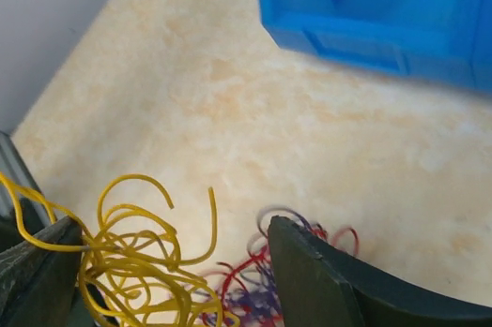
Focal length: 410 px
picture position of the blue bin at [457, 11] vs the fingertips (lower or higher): Higher
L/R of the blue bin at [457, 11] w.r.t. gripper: Right
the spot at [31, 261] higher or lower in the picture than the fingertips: Lower
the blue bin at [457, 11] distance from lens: 20.2 centimetres
